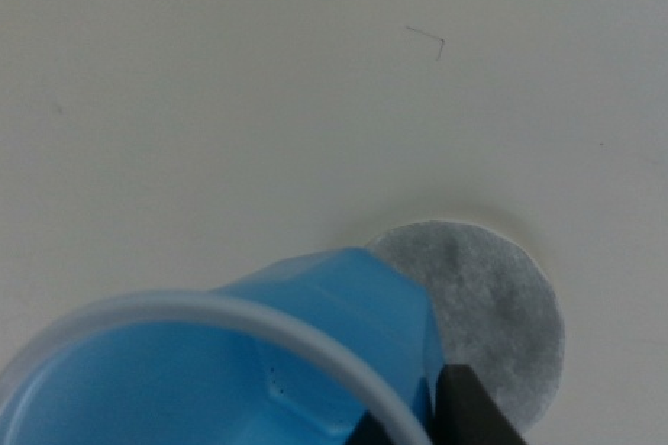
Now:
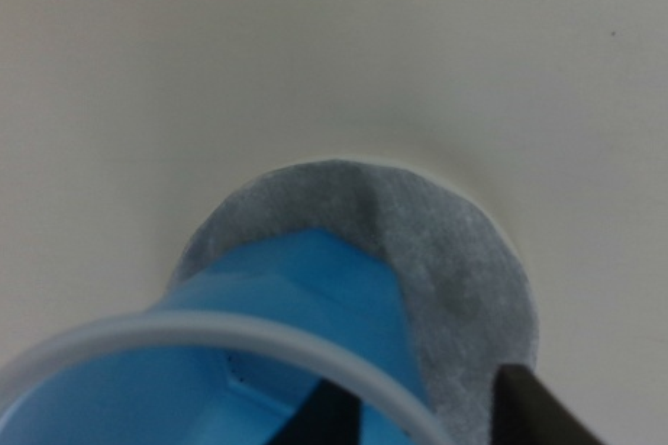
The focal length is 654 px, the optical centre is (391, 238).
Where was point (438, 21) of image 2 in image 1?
[494, 137]
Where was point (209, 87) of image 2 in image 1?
[355, 178]
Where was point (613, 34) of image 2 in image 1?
[602, 143]
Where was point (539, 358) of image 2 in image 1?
[566, 352]
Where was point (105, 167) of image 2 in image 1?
[288, 227]
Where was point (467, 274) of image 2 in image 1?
[516, 294]
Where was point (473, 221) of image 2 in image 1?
[519, 258]
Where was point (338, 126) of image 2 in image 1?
[433, 200]
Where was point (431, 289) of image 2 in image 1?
[492, 304]
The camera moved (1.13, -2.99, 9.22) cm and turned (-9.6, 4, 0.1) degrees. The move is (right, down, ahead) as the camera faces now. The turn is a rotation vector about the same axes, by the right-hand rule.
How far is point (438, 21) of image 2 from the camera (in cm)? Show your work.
Match in image 1: (494, 137)
Lens distortion: small
Without the rotation = (494, 137) rotated by (9.6, -4, -0.1) degrees = (451, 22)
Parallax in x = 451 - 438 = 13 px
Pixels from centre = 451 - 391 = 60 px
Depth = (focal length * move right - pixels from centre * move ahead) / parallax = (654 * 1.13 - 60 * 9.22) / 13 = (739.02 - 553.2) / 13 = 185.82 / 13 = 14.3 cm
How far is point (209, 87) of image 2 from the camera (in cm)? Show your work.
Match in image 1: (355, 178)
Lens distortion: small
Without the rotation = (355, 178) rotated by (9.6, -4, -0.1) degrees = (307, 64)
Parallax in x = 307 - 209 = 98 px
Pixels from centre = 307 - 391 = -84 px
Depth = (focal length * move right - pixels from centre * move ahead) / parallax = (654 * 1.13 - (-84) * 9.22) / 98 = (739.02 - (-774.48)) / 98 = 1513.5 / 98 = 15.4 cm
